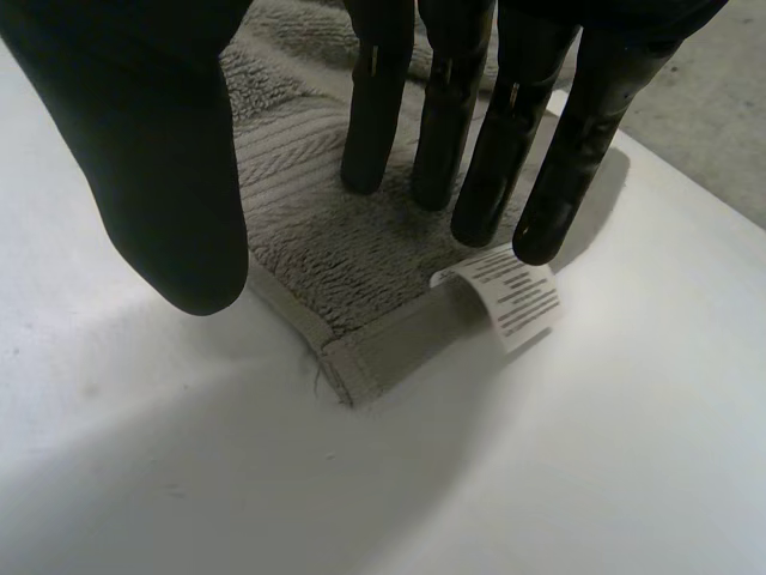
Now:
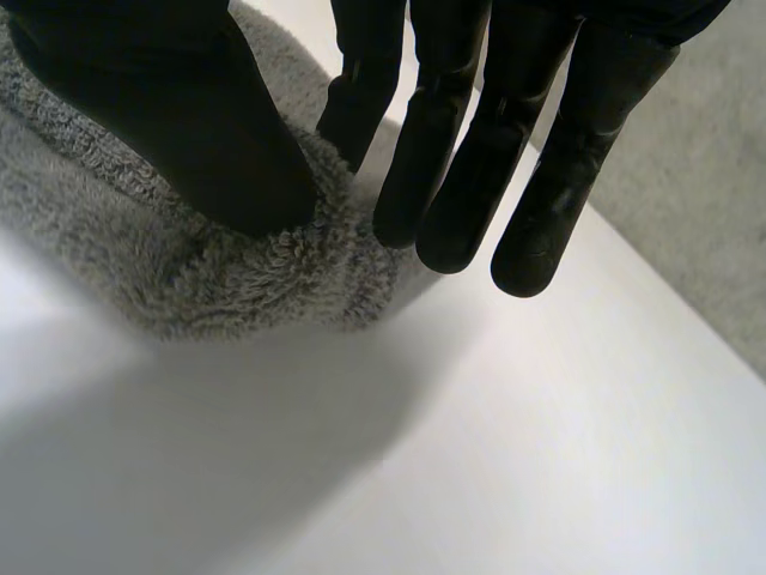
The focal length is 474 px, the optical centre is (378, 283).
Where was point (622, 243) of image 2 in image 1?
[703, 193]
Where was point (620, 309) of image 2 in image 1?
[712, 259]
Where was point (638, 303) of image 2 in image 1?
[733, 252]
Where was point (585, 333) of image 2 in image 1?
[673, 285]
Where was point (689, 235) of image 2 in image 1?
out of view
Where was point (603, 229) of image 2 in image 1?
[678, 180]
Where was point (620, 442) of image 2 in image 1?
[739, 405]
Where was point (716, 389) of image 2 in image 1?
out of view
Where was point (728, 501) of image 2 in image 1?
out of view
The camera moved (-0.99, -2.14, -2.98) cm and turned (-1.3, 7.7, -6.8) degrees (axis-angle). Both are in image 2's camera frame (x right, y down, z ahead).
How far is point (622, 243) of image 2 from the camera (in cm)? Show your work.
In image 1: (703, 193)
Lens distortion: small
With the camera's turn undone = (703, 193) rotated by (1.3, -7.7, 6.8) degrees = (626, 222)
Disparity in y = 222 - 243 = -21 px
Pixels from centre = 222 - 283 = -61 px
Depth = (focal length * move down - pixels from centre * move ahead) / disparity = (474 * (-2.14) - (-61) * (-2.98)) / (-21) = (-1014.36 - 181.78) / (-21) = -1196.14 / (-21) = 57.0 cm
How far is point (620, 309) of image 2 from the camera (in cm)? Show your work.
In image 1: (712, 259)
Lens distortion: small
With the camera's turn undone = (712, 259) rotated by (1.3, -7.7, 6.8) degrees = (626, 284)
Disparity in y = 284 - 309 = -25 px
Pixels from centre = 284 - 283 = 1 px
Depth = (focal length * move down - pixels from centre * move ahead) / disparity = (474 * (-2.14) - 1 * (-2.98)) / (-25) = (-1014.36 - (-2.98)) / (-25) = -1011.38 / (-25) = 40.5 cm
